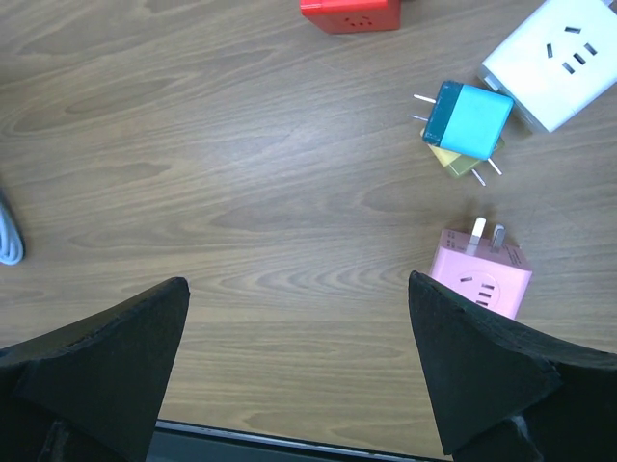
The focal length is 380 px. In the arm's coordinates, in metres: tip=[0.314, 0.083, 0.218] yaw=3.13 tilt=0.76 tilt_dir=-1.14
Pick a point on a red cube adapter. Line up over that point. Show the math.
Red cube adapter: at (335, 16)
Spot straight below the gripper: (390, 214)
Gap right in the picture: about -0.031 m
Gap up in the picture: about 0.142 m
Picture right, in the arm's axes = (cos(yaw), sin(yaw)) = (cos(3.13), sin(3.13)) = (-1.000, 0.012)
Picture up, in the arm's axes = (-sin(yaw), cos(yaw)) = (-0.012, -1.000)
Move = gap right * picture right + gap up * picture up = -0.031 * (-1.000, 0.012) + 0.142 * (-0.012, -1.000) = (0.029, -0.142) m
New position = tip + move = (0.314, 0.083) + (0.029, -0.142) = (0.343, -0.059) m
Distance to move = sqrt(0.029^2 + (-0.142)^2) = 0.145 m
Lined up to begin with (within 0.02 m)? 0.145 >= 0.02, so no
